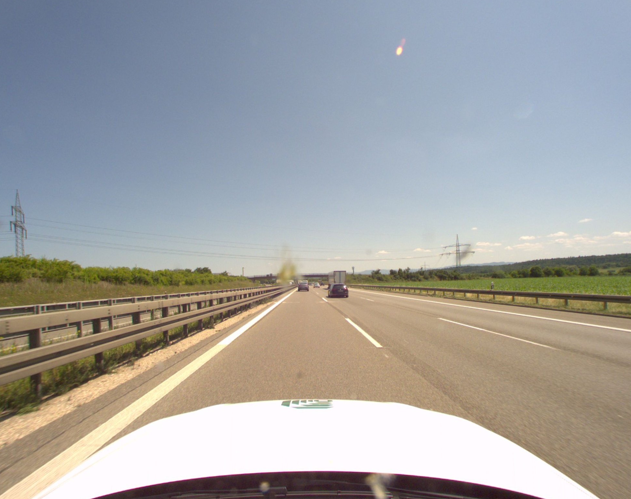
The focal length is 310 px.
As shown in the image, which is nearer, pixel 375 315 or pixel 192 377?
pixel 192 377

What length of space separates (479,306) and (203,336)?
50.7 ft

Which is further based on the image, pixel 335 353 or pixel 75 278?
pixel 75 278

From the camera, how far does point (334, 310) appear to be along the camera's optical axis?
16603 millimetres

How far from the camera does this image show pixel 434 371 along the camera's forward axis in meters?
5.11

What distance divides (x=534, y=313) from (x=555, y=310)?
7.63 ft

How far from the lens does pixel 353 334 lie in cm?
889

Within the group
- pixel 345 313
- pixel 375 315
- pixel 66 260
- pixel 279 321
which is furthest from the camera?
pixel 66 260

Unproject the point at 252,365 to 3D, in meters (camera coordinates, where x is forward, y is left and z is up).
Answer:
(5.64, 1.19, -2.14)

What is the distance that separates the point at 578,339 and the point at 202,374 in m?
8.72

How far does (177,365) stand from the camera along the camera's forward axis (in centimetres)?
560

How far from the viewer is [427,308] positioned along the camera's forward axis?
55.2ft

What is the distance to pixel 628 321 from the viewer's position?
11.1m

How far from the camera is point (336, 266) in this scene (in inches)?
2590

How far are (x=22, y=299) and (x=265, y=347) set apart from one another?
1452 inches

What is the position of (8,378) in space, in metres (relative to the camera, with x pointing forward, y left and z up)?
(3.30, 3.50, -1.45)

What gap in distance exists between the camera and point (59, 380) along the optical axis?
462cm

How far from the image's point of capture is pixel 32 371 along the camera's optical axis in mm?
3585

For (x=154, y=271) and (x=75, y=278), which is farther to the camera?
(x=154, y=271)

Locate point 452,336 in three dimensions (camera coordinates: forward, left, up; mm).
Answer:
(8448, -3688, -2329)

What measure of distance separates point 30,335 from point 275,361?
3.77 m

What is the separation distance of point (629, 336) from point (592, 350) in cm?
276

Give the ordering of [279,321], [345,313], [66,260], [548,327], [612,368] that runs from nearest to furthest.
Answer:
1. [612,368]
2. [548,327]
3. [279,321]
4. [345,313]
5. [66,260]
